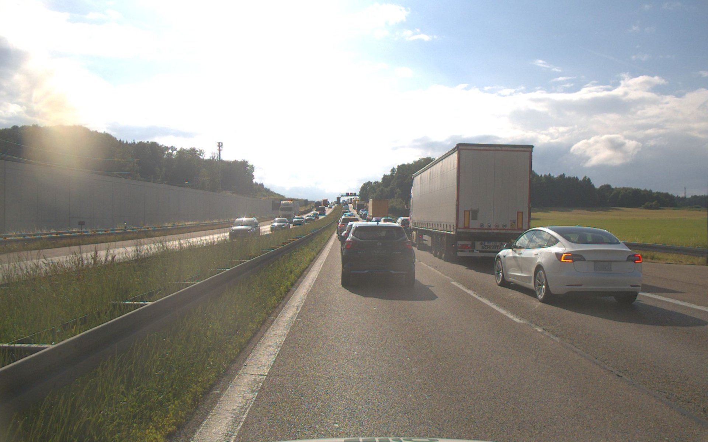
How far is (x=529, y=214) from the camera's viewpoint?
2027 centimetres

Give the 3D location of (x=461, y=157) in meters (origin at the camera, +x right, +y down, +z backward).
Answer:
(3.48, -1.96, -20.29)

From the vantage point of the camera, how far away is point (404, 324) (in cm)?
875

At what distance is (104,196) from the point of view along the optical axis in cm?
6083

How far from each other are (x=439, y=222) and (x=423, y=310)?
1411cm

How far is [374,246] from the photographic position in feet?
44.3

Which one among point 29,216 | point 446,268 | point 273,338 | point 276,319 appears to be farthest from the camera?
point 29,216

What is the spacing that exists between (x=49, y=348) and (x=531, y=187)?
18.1 meters

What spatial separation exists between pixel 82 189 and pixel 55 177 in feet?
16.7

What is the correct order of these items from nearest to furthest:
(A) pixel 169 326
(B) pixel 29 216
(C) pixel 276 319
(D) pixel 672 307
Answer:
(A) pixel 169 326
(C) pixel 276 319
(D) pixel 672 307
(B) pixel 29 216

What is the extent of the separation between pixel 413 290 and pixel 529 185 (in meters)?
8.91

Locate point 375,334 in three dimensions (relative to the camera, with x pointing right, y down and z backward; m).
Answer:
(0.21, 1.51, -7.99)

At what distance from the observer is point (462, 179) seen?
2046 centimetres

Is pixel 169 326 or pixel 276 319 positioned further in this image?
pixel 276 319

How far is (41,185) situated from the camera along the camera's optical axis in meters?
48.2

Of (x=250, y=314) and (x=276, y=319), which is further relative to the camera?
(x=276, y=319)

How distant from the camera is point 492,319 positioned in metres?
9.31

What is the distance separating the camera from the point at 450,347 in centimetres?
732

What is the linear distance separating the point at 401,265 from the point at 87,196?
51.2m

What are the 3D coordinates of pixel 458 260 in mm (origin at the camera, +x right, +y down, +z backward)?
(3787, 1600, -22880)

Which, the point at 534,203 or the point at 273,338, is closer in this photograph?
the point at 273,338

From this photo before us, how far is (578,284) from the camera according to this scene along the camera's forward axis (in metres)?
10.8

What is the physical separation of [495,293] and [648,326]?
13.5ft
